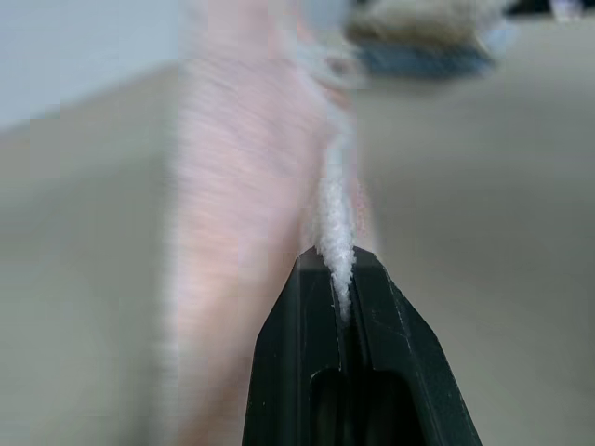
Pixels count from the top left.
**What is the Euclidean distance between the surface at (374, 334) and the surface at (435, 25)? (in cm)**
42

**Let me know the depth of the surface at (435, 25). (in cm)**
38

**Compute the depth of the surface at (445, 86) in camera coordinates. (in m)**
0.37

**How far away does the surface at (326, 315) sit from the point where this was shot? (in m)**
0.06

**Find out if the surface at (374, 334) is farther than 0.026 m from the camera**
Yes

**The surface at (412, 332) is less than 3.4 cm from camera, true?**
No

